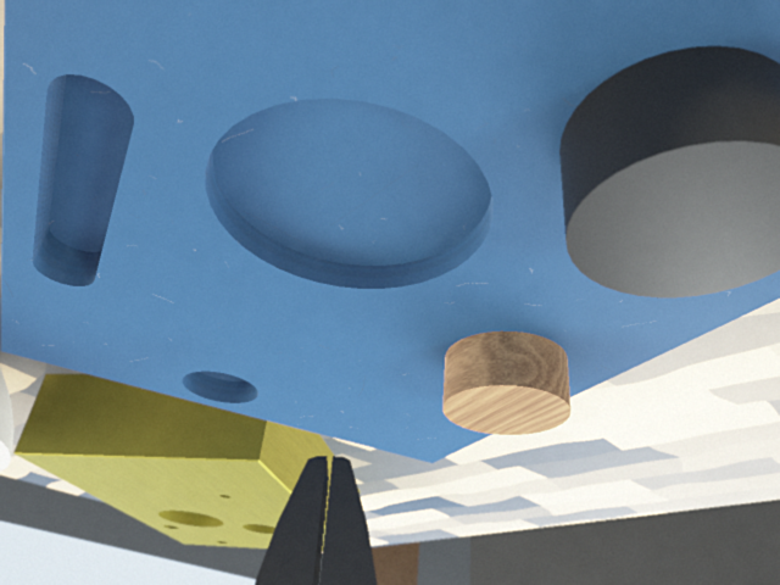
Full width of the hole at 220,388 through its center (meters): 0.022
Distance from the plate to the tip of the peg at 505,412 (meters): 0.013
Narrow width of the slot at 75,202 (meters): 0.013
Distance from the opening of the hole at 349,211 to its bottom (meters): 0.006
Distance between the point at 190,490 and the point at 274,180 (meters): 0.186
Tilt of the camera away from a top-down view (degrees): 58
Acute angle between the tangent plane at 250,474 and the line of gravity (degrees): 90
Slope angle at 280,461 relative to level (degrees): 90
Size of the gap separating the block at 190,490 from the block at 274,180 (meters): 0.023
